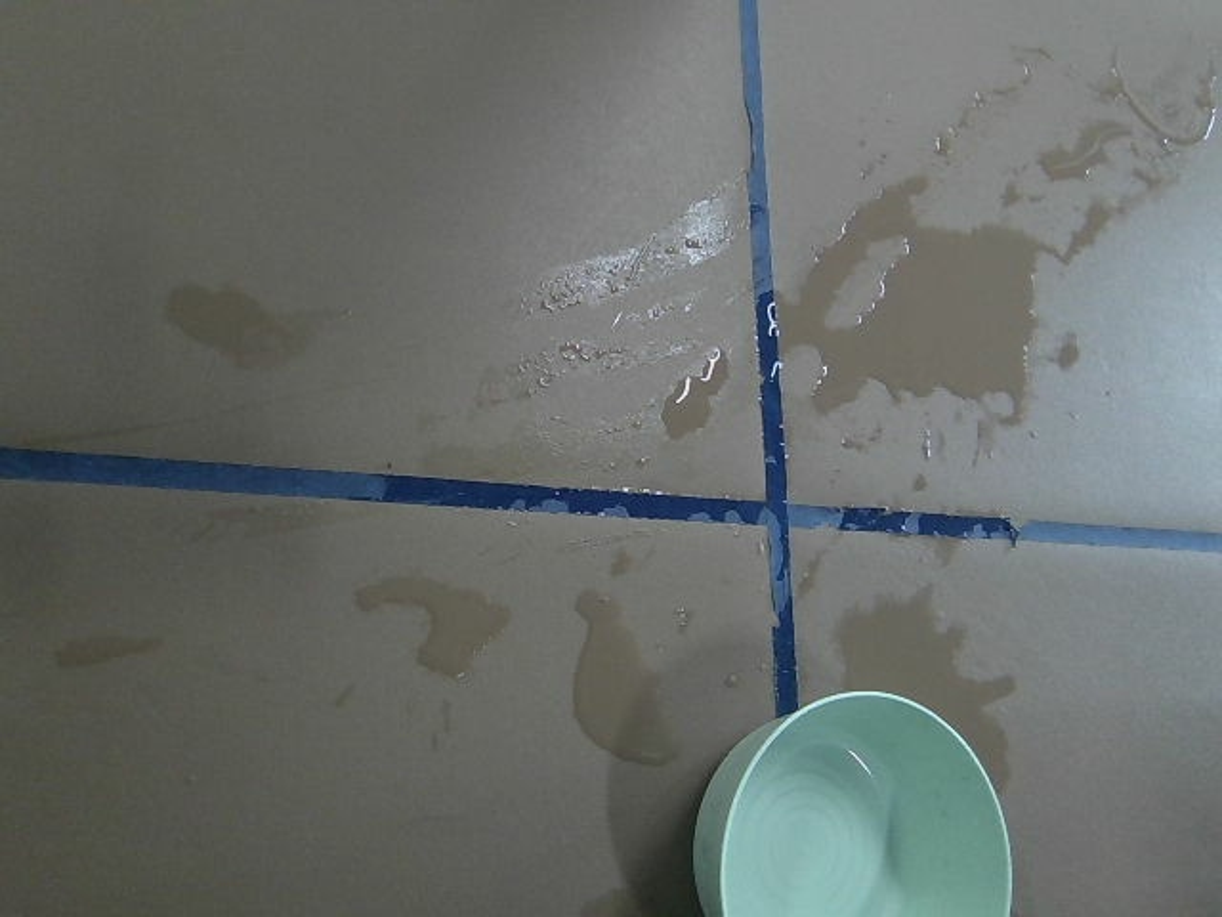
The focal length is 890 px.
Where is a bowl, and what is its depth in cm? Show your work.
Pixel: (854, 807)
Endpoints: (701, 804), (997, 804)
Size in the image = 997 - 701 = 296 px
Physical size: about 11.2 cm
Depth = focal length * physical size / size in the image = 890 * 11.2 / 296 = 33.7 cm
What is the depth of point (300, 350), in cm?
31.8
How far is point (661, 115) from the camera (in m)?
0.395
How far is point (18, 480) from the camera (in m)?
0.279
